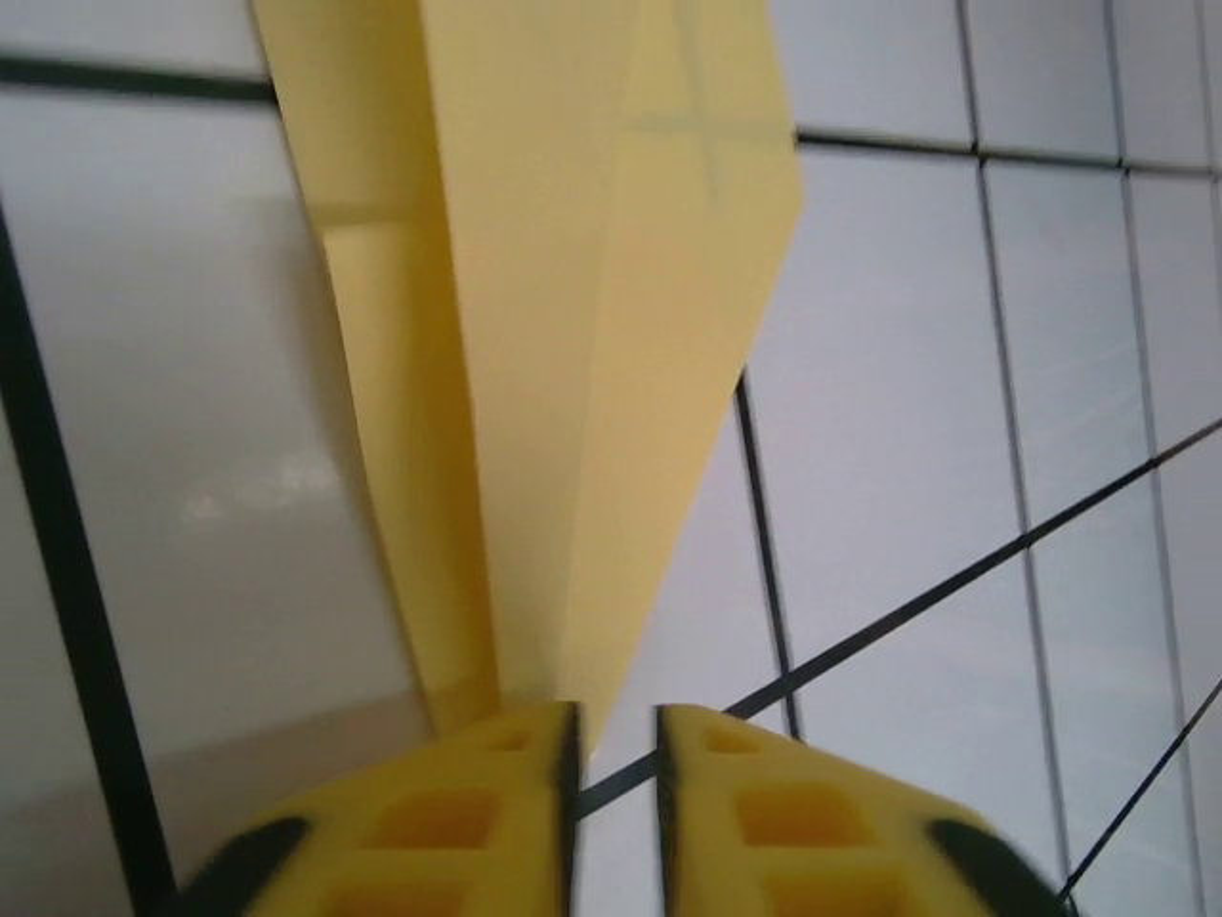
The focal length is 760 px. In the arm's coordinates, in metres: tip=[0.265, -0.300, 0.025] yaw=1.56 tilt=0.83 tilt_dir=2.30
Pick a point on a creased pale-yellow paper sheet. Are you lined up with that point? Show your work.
Creased pale-yellow paper sheet: pixel (548, 186)
Spot straight below the gripper: (542, 709)
Gap right in the image ~ -0.001 m
Gap up in the image ~ 0.076 m
Image right, in the arm's axes = (cos(yaw), sin(yaw)) = (cos(1.56), sin(1.56)) = (0.011, 1.000)
Image up, in the arm's axes = (-sin(yaw), cos(yaw)) = (-1.000, 0.011)
Move = gap right * image right + gap up * image up = -0.001 * (0.011, 1.000) + 0.076 * (-1.000, 0.011) = (-0.076, 0.000) m
Target = tip + move = (0.265, -0.300) + (-0.076, 0.000) = (0.189, -0.300) m
Length of the move = sqrt((-0.076)**2 + 0.000**2) = 0.076 m
Lined up (within 0.02 m)? 0.076 >= 0.02, so no
